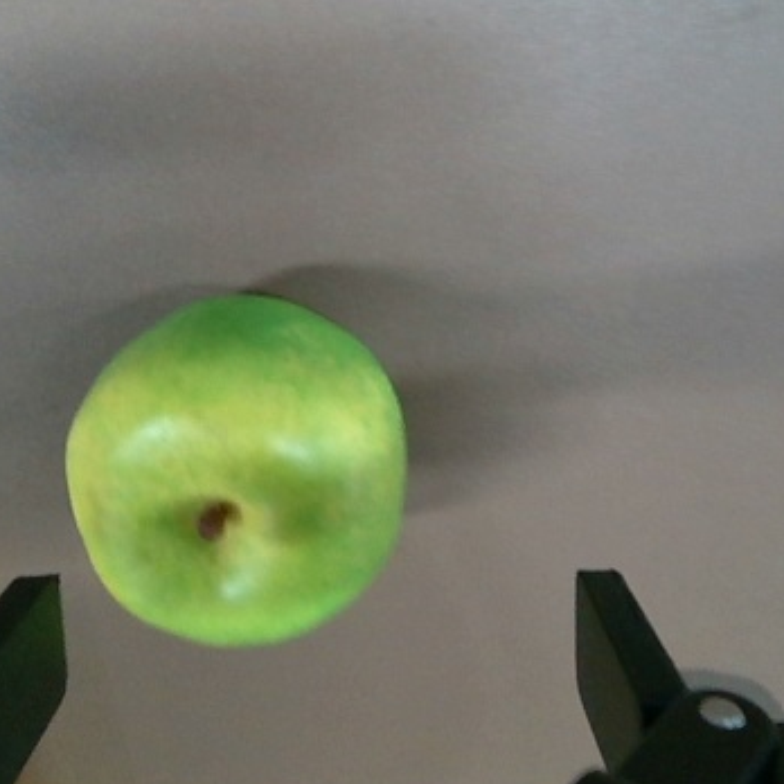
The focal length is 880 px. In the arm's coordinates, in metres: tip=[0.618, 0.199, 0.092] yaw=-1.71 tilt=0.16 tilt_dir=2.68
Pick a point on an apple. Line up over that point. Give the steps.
Apple: at (239, 442)
Where the gripper would land: (332, 510)
Offset right in the picture ≈ -0.020 m
Offset up in the picture ≈ 0.017 m
Picture right, in the arm's axes = (cos(yaw), sin(yaw)) = (cos(-1.71), sin(-1.71)) = (-0.139, -0.990)
Picture up, in the arm's axes = (-sin(yaw), cos(yaw)) = (0.990, -0.139)
Move = offset right × picture right + offset up × picture up = -0.020 × (-0.139, -0.990) + 0.017 × (0.990, -0.139) = (0.020, 0.017) m
New position = tip + move = (0.618, 0.199) + (0.020, 0.017) = (0.638, 0.216) m
Length of the move = √(0.020² + 0.017²) = 0.026 m
Lined up to begin with (within 0.02 m)? 0.026 ≥ 0.02, so no
